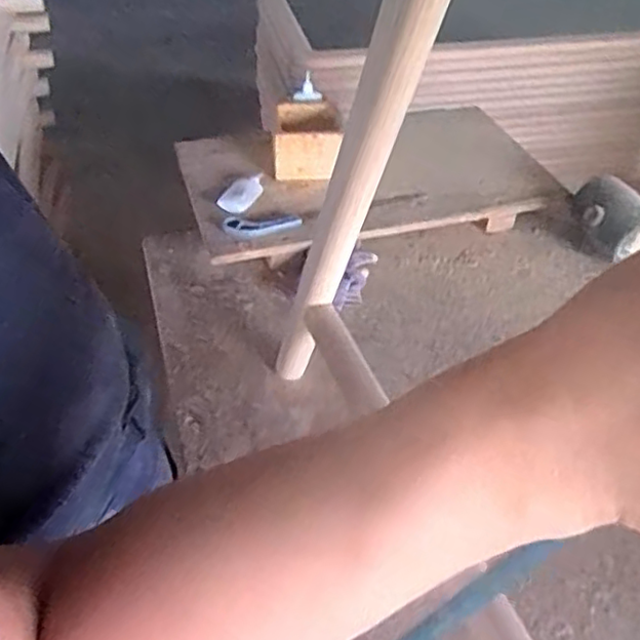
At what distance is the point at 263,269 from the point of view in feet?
3.159

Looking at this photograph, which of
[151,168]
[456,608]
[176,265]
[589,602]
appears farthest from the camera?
[151,168]

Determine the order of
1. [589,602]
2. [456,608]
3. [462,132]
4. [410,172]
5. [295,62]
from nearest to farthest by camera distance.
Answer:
[456,608]
[589,602]
[410,172]
[462,132]
[295,62]

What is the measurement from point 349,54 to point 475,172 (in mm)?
635

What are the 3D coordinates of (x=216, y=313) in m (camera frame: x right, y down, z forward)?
(-0.142, -0.009, 0.903)

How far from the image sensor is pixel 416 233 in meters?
1.056

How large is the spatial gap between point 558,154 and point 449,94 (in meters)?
0.375

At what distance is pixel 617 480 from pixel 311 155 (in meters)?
0.898

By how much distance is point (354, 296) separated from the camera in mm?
935

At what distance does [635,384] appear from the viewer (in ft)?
0.565

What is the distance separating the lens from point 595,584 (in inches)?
25.46

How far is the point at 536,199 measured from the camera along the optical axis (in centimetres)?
102.3

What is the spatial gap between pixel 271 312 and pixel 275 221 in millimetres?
143

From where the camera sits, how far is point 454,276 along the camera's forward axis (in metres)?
0.974

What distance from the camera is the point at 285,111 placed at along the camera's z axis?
1072mm

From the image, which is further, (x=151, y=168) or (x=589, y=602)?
(x=151, y=168)

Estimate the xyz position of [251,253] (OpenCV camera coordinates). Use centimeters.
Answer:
(-9.7, -9.4, 92.6)

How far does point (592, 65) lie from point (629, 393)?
1.768 metres

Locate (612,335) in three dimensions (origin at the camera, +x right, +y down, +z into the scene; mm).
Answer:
(80, 4, 180)

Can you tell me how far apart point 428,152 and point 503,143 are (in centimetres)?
14.5

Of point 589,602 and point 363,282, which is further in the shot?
point 363,282

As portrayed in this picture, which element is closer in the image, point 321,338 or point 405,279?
point 321,338

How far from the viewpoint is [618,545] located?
2.229 ft
